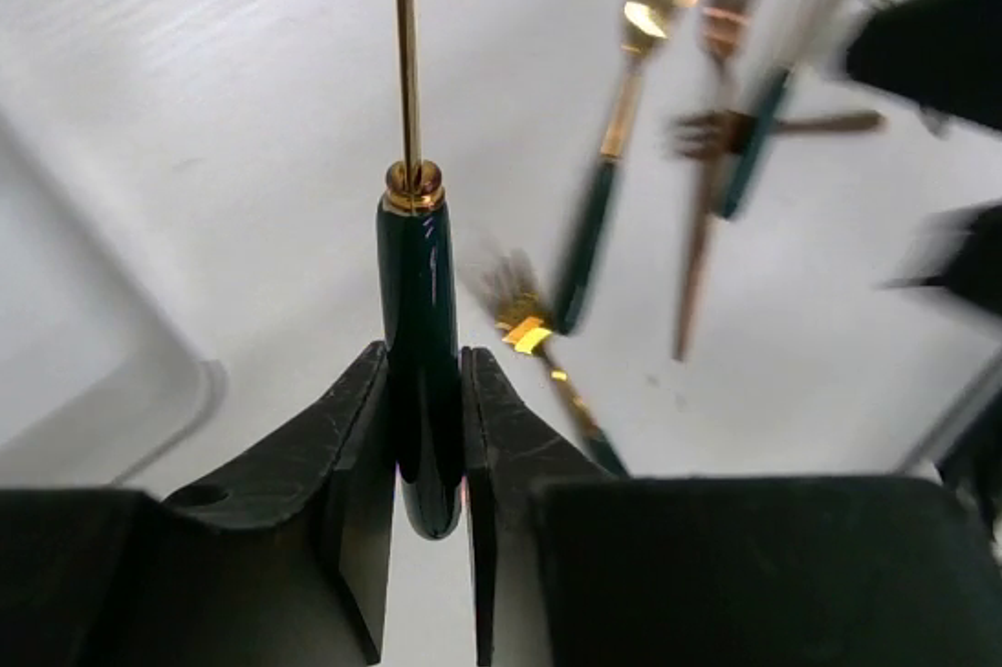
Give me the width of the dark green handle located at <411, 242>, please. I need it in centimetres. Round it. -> about 1 centimetre
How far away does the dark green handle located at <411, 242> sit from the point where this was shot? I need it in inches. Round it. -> about 4 inches
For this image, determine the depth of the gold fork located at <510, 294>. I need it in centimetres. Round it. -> about 33 centimetres
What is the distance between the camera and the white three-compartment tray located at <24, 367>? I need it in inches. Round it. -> about 10 inches
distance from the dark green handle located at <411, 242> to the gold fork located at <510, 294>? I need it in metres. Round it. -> about 0.23 metres
